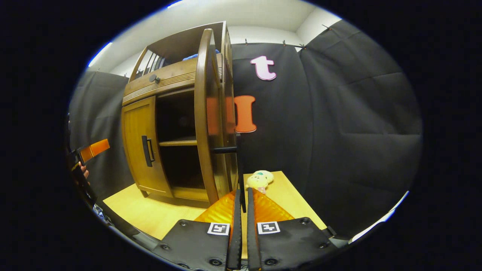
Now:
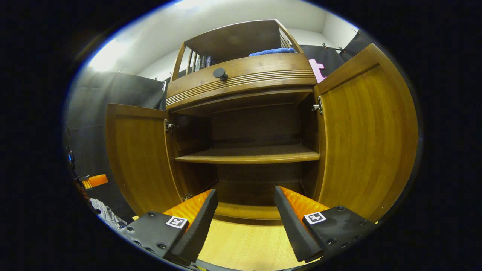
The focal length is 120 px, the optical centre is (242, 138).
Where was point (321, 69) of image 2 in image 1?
[269, 65]
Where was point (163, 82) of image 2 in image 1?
[127, 80]
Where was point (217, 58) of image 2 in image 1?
[171, 58]
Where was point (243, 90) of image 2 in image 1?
[170, 89]
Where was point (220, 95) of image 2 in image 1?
[155, 94]
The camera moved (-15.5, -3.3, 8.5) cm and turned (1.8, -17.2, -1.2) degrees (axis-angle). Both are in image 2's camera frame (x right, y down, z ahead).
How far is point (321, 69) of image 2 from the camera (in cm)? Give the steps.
In image 1: (269, 65)
Lens distortion: too large to triangulate
Estimated depth ≈ 66.7 cm
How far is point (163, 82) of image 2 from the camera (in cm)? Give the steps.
In image 1: (127, 80)
Lens distortion: too large to triangulate
Estimated depth ≈ 107.3 cm
